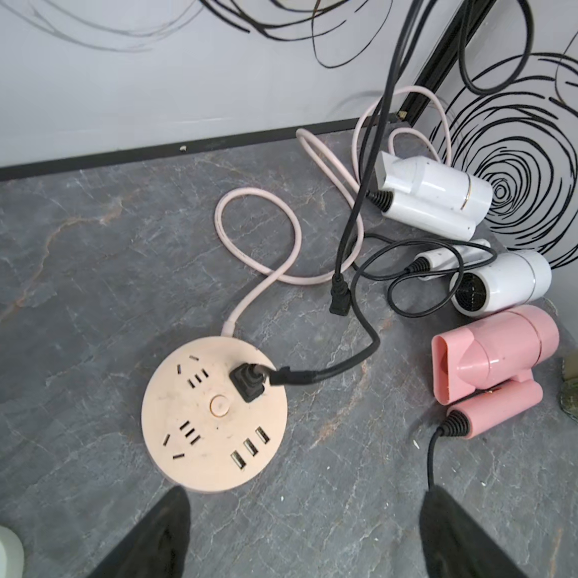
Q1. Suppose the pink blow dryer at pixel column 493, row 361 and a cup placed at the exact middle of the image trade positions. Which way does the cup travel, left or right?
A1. right

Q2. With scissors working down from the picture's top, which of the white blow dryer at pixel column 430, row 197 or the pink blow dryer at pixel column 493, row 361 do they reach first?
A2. the white blow dryer

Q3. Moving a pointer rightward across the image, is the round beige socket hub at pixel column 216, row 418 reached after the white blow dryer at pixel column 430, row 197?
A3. no

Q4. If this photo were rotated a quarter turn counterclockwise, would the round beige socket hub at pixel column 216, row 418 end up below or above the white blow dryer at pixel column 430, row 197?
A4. below

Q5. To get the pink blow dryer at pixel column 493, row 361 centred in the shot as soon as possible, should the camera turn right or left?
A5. right

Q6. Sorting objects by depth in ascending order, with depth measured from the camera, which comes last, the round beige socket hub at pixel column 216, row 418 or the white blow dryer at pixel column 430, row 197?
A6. the white blow dryer

